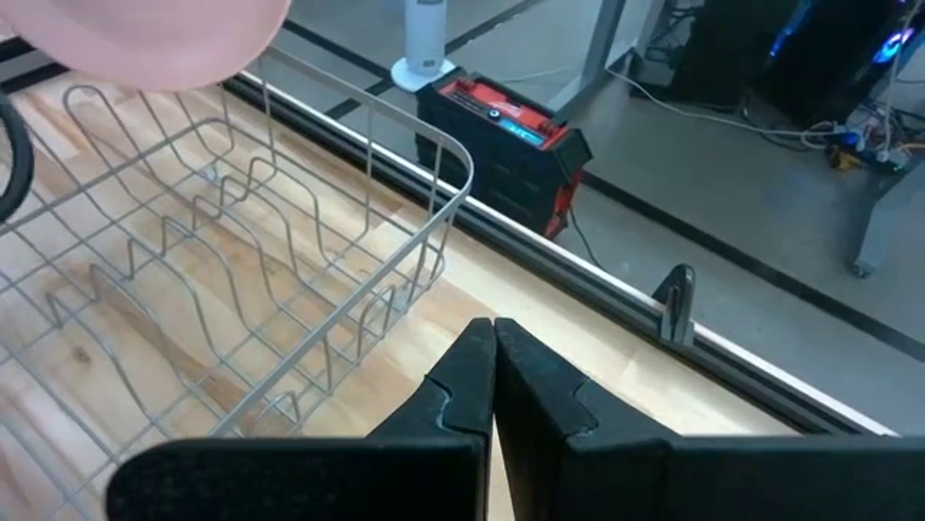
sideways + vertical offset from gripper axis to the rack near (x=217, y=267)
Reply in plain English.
The sideways and vertical offset from the gripper's axis to the rack near (x=217, y=267) is 22.0 centimeters left and 9.4 centimeters down.
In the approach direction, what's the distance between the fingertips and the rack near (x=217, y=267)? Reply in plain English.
27.7 centimeters along the approach axis.
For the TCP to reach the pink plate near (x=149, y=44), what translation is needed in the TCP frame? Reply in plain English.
23.0 centimeters left, 8.0 centimeters up and 26.3 centimeters forward in the gripper frame.
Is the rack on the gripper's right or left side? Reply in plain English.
Left!
